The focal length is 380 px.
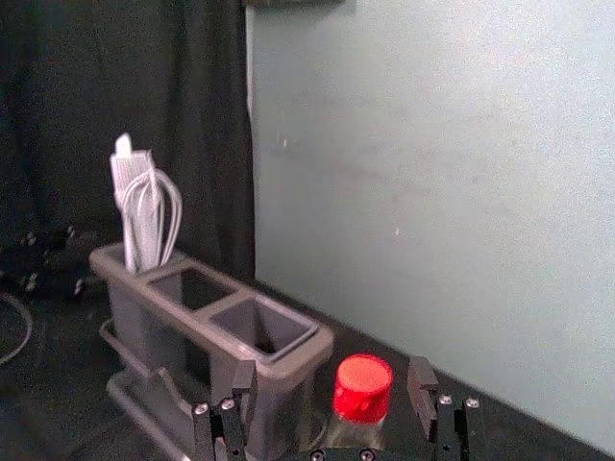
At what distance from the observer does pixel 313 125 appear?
842mm

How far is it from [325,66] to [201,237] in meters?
0.55

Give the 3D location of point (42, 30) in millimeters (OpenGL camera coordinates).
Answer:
(-484, 369, -688)

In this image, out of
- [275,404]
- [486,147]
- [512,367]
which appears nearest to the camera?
[275,404]

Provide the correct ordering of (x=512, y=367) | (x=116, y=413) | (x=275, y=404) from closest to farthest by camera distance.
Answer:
(x=275, y=404)
(x=116, y=413)
(x=512, y=367)

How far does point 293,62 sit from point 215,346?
74.6 centimetres

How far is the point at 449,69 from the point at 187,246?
25.33 inches

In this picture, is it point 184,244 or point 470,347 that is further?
point 184,244

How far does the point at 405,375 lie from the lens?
447 millimetres

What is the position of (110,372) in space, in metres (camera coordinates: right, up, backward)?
(-0.223, -0.160, -0.426)

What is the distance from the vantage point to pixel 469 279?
27.75 inches

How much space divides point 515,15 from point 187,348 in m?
0.67

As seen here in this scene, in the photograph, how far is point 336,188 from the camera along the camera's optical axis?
2.774ft

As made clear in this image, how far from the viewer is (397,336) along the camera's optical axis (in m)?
0.84

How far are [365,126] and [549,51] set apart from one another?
323mm

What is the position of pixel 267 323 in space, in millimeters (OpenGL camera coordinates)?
(-29, -68, -281)

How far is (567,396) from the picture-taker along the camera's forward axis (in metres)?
0.65

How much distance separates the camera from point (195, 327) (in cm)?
24.9

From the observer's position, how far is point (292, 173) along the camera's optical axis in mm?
917

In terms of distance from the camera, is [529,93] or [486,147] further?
[486,147]

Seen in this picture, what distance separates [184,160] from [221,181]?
0.11 metres

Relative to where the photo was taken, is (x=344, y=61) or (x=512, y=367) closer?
(x=512, y=367)

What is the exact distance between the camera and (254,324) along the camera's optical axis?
0.29m
